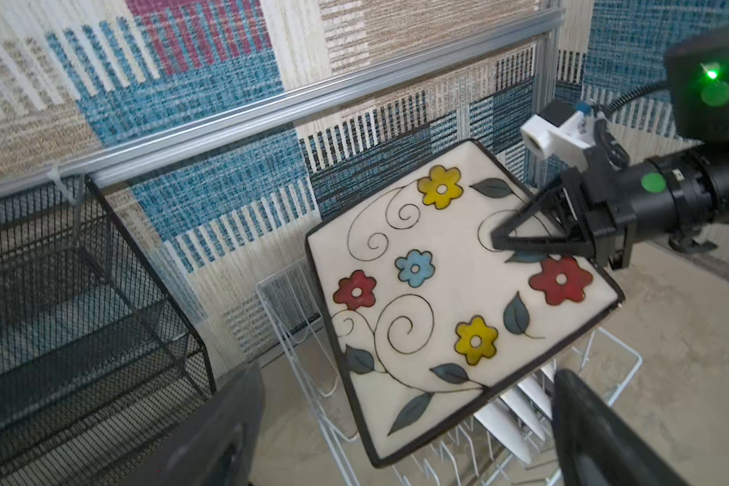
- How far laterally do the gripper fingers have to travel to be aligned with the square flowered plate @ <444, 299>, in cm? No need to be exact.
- right by 3 cm
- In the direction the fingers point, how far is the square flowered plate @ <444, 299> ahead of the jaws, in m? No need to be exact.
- 0.16 m
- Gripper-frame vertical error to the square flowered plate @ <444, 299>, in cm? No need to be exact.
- down by 12 cm
